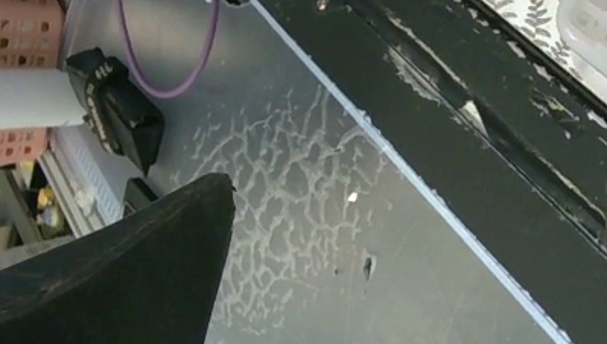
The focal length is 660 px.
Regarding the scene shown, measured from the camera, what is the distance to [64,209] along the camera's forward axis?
96.6 cm

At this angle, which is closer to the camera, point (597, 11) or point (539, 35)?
point (597, 11)

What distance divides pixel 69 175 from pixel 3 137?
0.092m

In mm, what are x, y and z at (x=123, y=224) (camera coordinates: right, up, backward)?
(-29, -8, -116)

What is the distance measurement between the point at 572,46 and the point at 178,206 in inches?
8.17

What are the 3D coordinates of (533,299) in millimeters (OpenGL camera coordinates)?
(146, -81, -409)

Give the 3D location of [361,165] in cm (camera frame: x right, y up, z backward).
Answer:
(4.6, 0.6, -51.5)

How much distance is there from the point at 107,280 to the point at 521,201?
34.9 centimetres

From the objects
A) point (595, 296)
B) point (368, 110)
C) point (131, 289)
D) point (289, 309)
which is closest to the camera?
point (131, 289)

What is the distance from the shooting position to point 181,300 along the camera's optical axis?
0.415 ft

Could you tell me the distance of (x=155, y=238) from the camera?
0.374ft

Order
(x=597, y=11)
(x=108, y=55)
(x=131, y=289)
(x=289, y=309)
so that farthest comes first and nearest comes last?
(x=108, y=55) → (x=289, y=309) → (x=597, y=11) → (x=131, y=289)

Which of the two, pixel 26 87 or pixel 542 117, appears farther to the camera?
pixel 26 87

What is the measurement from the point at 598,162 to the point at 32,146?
2.662 ft

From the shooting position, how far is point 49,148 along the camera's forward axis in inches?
38.81

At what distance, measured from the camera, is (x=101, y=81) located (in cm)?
74.8

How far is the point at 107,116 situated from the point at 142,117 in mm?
48

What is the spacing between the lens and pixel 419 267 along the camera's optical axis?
482mm

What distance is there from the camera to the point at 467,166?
43.6cm

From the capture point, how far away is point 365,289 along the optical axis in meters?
0.526

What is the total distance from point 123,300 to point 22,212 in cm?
298.0

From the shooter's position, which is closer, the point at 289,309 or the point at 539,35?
the point at 539,35

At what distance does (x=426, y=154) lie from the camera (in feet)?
1.515
